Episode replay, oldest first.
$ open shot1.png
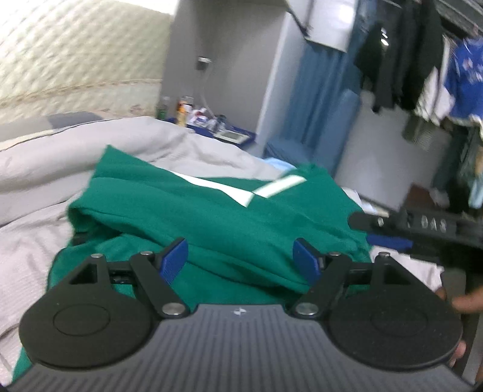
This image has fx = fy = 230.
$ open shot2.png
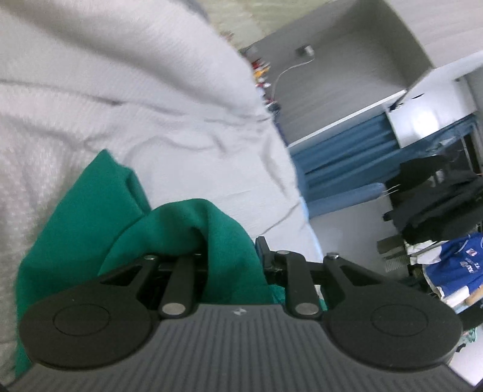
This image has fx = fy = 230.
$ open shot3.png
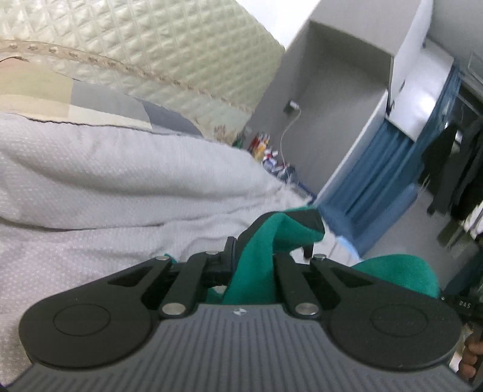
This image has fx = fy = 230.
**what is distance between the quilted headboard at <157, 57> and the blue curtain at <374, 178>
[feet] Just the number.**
6.5

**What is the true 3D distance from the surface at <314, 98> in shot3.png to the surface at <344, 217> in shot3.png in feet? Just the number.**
3.4

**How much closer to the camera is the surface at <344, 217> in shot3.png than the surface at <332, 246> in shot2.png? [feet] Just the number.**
1.1

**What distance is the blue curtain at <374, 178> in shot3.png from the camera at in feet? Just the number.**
6.1

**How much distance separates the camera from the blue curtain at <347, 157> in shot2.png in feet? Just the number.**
6.3

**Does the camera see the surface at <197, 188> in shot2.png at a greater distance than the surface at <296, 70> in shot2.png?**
No

